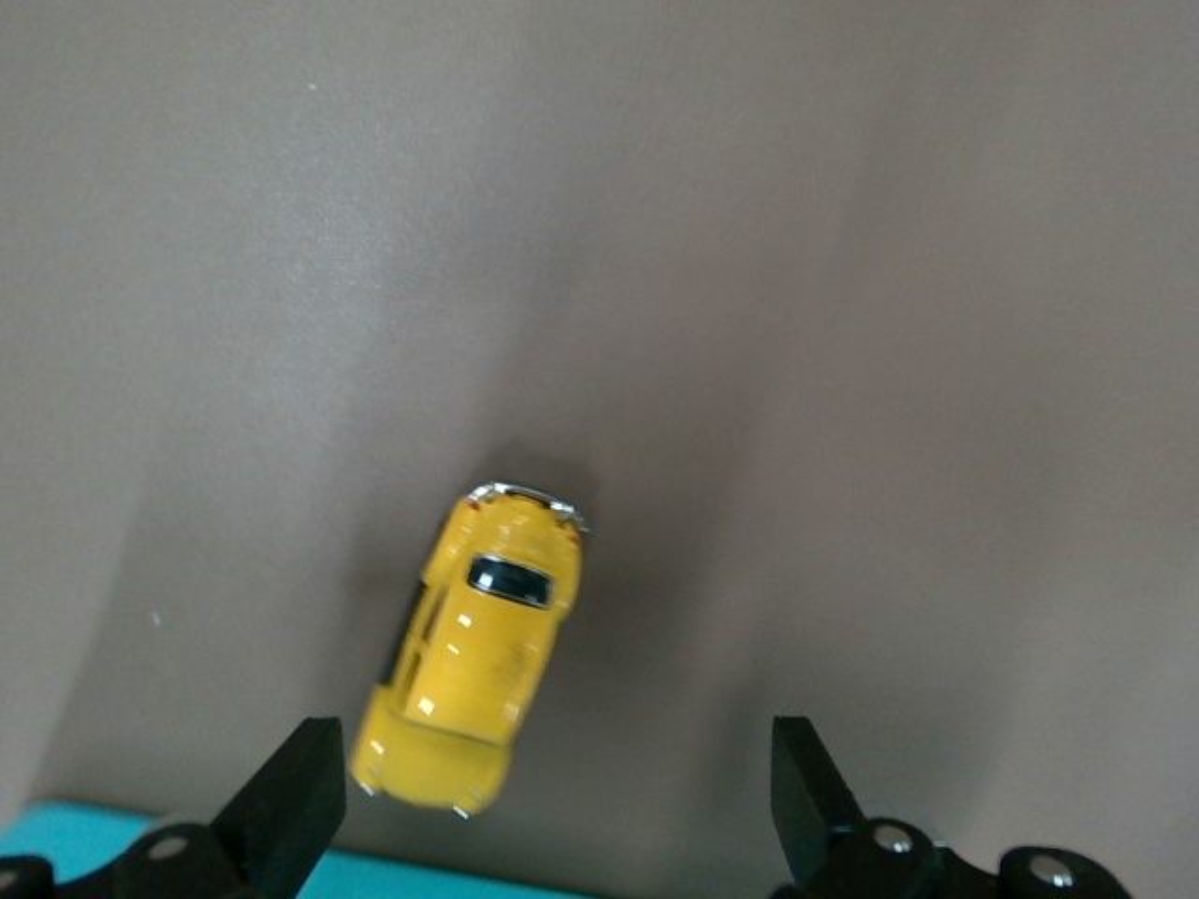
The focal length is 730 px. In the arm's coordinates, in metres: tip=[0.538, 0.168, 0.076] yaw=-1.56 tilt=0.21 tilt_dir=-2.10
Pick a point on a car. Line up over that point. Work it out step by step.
Car: pixel (469, 656)
Spot straight below the gripper: (537, 631)
Error right in the image: about -0.020 m
Error up in the image: about -0.005 m
Image right, in the arm's axes = (cos(yaw), sin(yaw)) = (cos(-1.56), sin(-1.56)) = (0.011, -1.000)
Image up, in the arm's axes = (-sin(yaw), cos(yaw)) = (1.000, 0.011)
Move = error right * image right + error up * image up = -0.020 * (0.011, -1.000) + (-0.005) * (1.000, 0.011) = (-0.005, 0.020) m
Goal = tip + move = (0.538, 0.168) + (-0.005, 0.020) = (0.533, 0.188) m
Length of the move = sqrt((-0.005)^2 + 0.020^2) = 0.021 m
Lined up already (within 0.02 m)? 0.021 >= 0.02, so no
